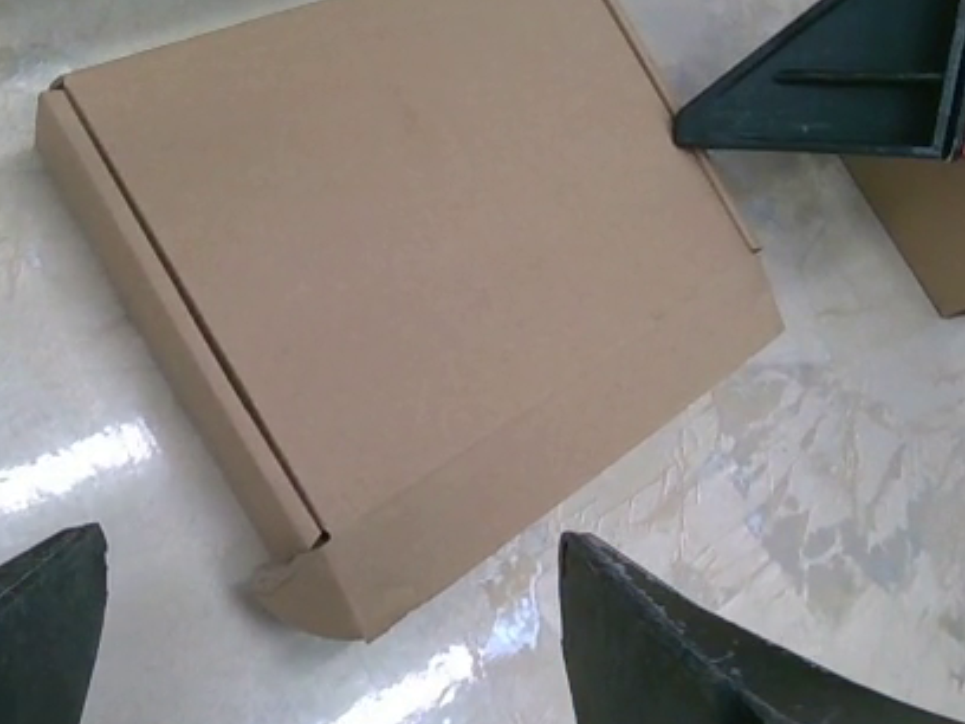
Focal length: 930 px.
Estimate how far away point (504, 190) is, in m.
0.278
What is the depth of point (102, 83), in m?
0.229
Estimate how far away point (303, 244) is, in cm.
24.3
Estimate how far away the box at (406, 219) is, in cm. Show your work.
Actual size: about 15.9 cm
Edge pixels: (305, 5), (544, 512)
Size in the image = sqrt((544 - 305)^2 + (512 - 5)^2) = 561 px
Distance = focal length * actual size / size in the image = 930 * 15.9 / 561 = 26.4 cm
